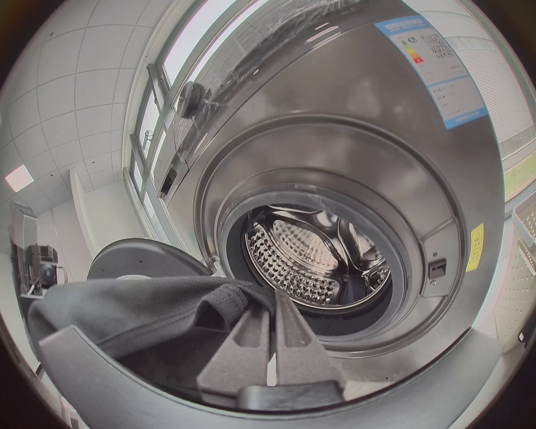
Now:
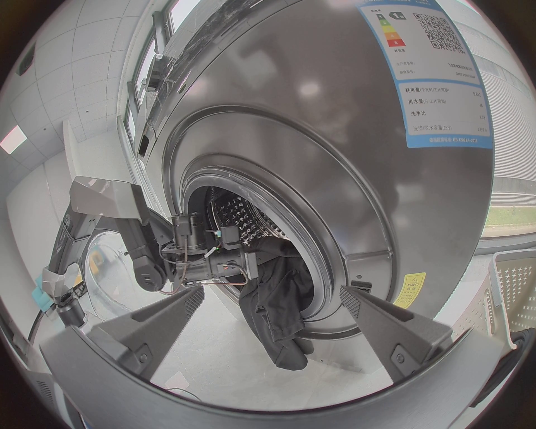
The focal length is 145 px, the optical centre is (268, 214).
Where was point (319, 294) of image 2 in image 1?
[398, 293]
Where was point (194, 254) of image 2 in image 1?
moved
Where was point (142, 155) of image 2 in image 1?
[165, 192]
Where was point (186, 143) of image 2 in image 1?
[229, 167]
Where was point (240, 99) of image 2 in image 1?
[304, 110]
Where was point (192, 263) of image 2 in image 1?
moved
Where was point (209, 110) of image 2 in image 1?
[265, 125]
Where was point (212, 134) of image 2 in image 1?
[268, 150]
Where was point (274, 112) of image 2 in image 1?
[343, 118]
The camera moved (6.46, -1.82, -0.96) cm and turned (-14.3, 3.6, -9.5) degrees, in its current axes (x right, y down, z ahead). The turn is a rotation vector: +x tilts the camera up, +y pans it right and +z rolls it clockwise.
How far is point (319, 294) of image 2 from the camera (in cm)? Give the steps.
Same point in image 1: (398, 293)
Lens distortion: too large to triangulate
Estimated depth ≈ 16.3 cm
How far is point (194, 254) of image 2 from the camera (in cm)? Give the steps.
Same point in image 1: it moved, so can't triangulate
Estimated depth ≈ 21.5 cm
